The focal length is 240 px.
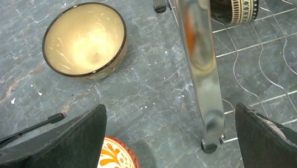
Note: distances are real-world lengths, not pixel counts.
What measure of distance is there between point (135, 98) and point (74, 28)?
15.5cm

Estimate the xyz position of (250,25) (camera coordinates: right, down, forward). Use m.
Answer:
(0.177, -0.100, 0.395)

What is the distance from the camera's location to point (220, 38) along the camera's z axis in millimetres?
398

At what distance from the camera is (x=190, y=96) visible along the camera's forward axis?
1.220 feet

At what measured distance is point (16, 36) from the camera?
47.7cm

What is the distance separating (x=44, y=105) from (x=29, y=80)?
5.9 centimetres

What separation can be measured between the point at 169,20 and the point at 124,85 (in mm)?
144

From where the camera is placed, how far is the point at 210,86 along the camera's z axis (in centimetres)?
17.8

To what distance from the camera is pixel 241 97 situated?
0.355 m

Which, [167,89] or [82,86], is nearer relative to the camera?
[167,89]

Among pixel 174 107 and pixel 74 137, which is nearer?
pixel 74 137

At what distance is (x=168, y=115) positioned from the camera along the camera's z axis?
14.48 inches

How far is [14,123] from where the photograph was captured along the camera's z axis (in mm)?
411

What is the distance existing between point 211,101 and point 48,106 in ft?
1.016

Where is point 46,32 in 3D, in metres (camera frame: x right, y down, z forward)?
(-0.157, -0.080, 0.384)

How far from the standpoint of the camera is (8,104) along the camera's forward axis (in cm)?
42.6

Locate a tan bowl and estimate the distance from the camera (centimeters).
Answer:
(84, 40), 41.4 centimeters

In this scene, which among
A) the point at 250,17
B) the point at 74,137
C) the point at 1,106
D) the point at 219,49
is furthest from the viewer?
the point at 1,106
